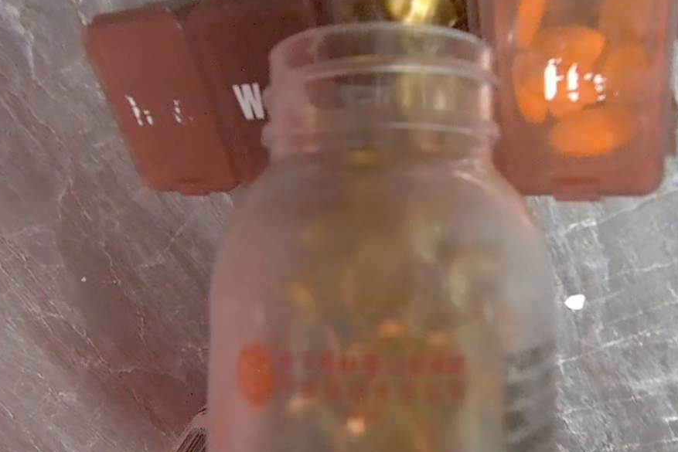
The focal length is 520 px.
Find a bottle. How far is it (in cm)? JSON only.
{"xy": [339, 422], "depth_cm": 5.6}
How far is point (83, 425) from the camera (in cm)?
27.9
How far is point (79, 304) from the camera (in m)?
0.217
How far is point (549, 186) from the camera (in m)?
0.094
